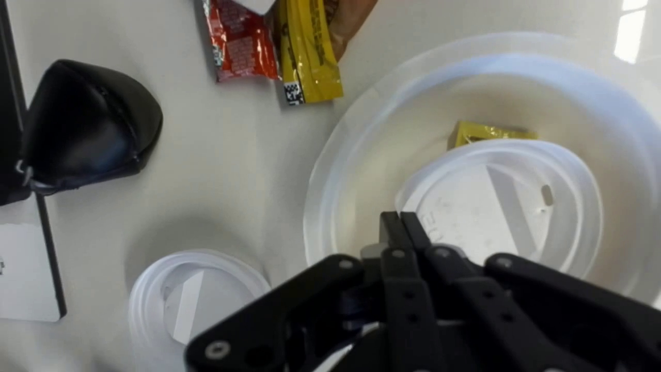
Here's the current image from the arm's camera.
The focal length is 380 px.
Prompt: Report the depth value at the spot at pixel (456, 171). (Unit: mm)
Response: 194

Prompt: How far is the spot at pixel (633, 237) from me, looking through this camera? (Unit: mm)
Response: 178

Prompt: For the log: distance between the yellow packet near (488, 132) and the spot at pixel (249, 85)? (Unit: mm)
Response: 124

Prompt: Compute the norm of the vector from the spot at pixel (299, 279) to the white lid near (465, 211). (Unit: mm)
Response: 118

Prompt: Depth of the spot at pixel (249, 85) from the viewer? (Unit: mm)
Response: 200

